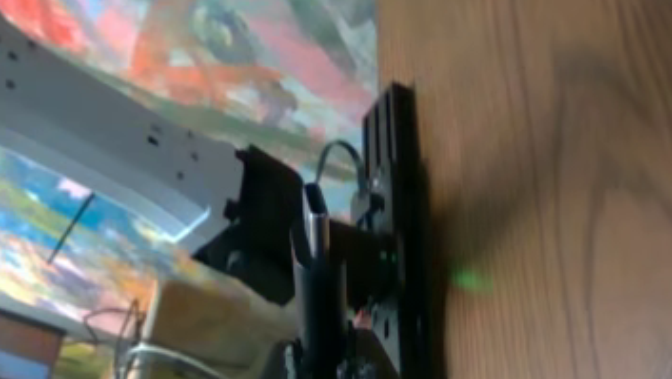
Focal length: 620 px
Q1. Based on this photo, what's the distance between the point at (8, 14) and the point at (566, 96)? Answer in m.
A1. 0.953

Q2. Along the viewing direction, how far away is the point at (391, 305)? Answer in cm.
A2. 44.7

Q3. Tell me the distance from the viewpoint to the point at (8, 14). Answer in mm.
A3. 998

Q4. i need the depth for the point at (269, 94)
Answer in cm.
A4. 111.6

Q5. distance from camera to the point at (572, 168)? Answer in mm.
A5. 365

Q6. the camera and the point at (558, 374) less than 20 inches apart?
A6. Yep.

